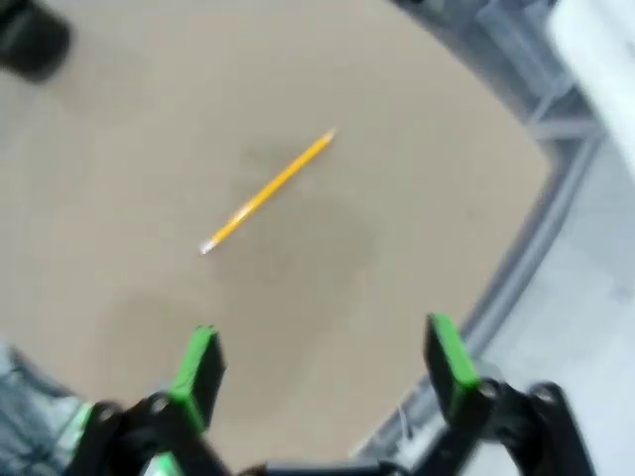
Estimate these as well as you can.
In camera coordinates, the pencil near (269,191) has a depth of 34 centimetres.
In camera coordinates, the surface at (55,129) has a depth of 29 centimetres.
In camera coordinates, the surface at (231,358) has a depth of 37 centimetres.
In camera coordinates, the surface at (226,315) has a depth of 36 centimetres.
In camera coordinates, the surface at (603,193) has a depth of 125 centimetres.
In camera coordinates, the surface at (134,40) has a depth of 29 centimetres.
